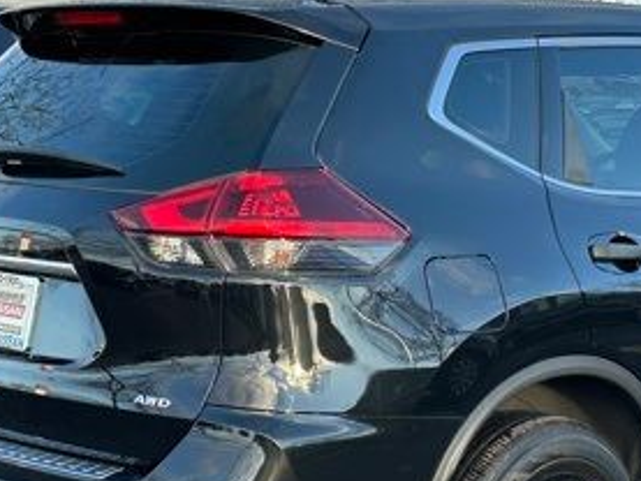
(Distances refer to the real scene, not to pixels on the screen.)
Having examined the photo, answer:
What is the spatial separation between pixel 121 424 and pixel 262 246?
0.51 meters

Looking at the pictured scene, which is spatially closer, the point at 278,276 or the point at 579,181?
the point at 278,276

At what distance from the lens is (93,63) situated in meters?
3.70

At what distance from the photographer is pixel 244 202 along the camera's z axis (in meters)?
3.11

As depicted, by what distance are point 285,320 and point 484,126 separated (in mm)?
794

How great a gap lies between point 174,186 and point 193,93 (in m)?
0.28

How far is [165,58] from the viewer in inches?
139

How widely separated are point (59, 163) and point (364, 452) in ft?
3.31

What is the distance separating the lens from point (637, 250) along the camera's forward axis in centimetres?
368

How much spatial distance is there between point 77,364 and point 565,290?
3.79 feet

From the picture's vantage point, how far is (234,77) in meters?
3.36

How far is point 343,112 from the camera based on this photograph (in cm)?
327

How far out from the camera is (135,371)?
3.20m

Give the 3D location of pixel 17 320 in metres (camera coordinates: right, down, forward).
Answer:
(-0.70, 0.19, 3.45)

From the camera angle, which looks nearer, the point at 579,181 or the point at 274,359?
the point at 274,359

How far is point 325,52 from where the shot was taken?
3325mm

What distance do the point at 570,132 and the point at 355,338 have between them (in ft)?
3.15

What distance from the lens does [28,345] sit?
11.2 ft

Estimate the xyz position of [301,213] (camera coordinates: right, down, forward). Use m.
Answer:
(-0.04, -0.06, 3.11)

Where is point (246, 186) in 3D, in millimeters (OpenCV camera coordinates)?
(-156, -115, 3125)
